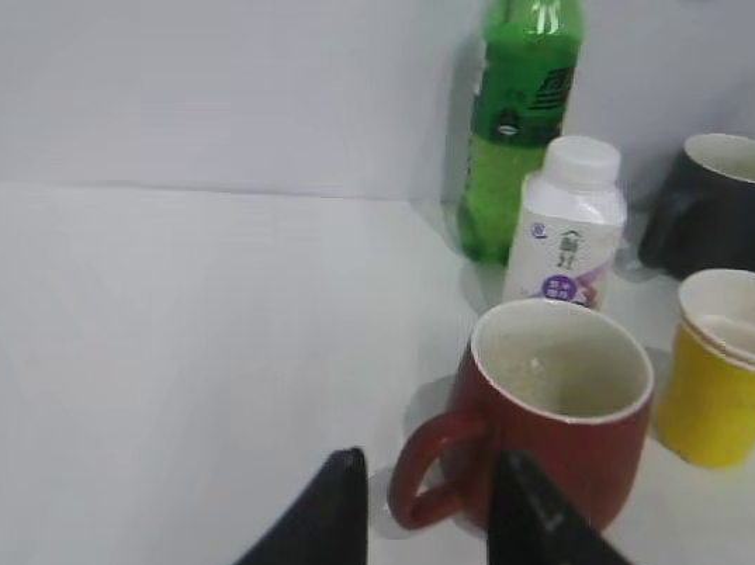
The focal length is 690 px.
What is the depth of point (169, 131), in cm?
52.0
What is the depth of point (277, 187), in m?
0.556
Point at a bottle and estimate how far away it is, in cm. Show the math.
Position in the image: (574, 207)
Opposite edges: (521, 215), (620, 233)
Size in the image = sqrt((620 - 521)^2 + (233 - 215)^2) = 101 px
Physical size: about 5.5 cm
Depth = focal length * physical size / size in the image = 690 * 5.5 / 101 = 37.6 cm
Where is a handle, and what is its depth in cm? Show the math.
Position in the image: (674, 207)
Opposite edges: (642, 263), (683, 194)
Size in the image = sqrt((683 - 642)^2 + (263 - 194)^2) = 80 px
Physical size: about 5.3 cm
Depth = focal length * physical size / size in the image = 690 * 5.3 / 80 = 45.7 cm
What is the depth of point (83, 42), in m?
0.477
